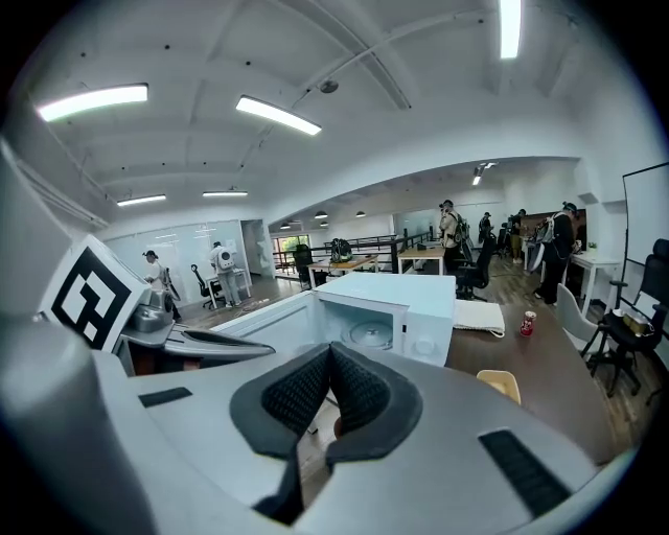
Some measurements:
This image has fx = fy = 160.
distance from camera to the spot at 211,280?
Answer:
11.1 feet
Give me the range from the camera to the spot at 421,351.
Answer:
0.9 feet
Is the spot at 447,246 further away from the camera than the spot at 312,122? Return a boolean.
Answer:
True
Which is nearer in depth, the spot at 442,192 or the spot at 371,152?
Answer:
The spot at 371,152
